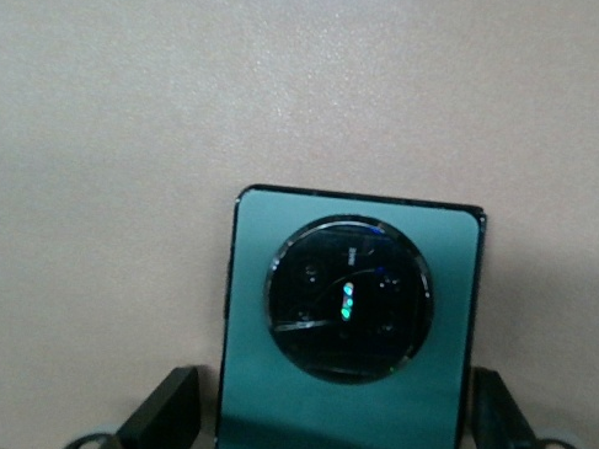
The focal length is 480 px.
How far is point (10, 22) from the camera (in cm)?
15.0
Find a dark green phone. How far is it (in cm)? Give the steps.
Location: (343, 343)
Edges: (225, 342), (467, 366)
Size in the image = √((467 − 225)² + (366 − 342)²) = 243 px
Actual size ≈ 7.0 cm
Depth = focal length × actual size / size in the image = 480 × 7.0 / 243 = 13.8 cm
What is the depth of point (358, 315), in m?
0.131
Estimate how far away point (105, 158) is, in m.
0.149
